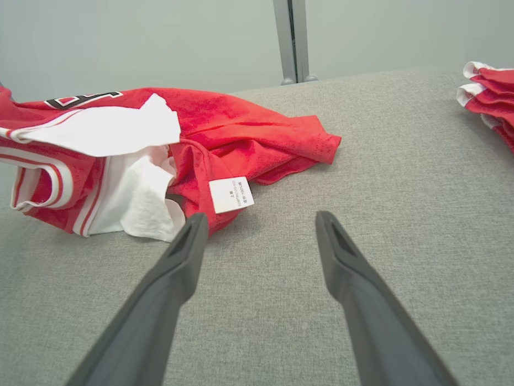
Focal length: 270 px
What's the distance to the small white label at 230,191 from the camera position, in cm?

About 22.1cm.

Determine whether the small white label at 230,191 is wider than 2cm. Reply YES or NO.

YES.

